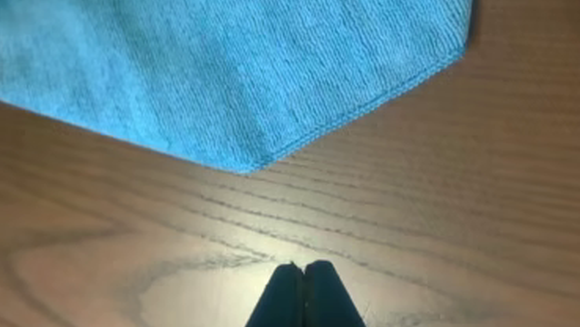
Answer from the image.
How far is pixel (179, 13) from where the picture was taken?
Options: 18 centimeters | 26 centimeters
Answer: 26 centimeters
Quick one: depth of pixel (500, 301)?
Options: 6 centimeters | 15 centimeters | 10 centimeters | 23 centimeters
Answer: 23 centimeters
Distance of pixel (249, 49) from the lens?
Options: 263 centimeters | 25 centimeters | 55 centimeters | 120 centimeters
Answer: 25 centimeters
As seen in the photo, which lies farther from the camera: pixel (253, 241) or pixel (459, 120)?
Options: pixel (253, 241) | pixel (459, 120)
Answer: pixel (253, 241)
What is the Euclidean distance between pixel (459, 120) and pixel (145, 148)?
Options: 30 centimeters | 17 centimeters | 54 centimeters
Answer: 17 centimeters
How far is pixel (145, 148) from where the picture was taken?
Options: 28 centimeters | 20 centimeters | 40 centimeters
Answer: 28 centimeters
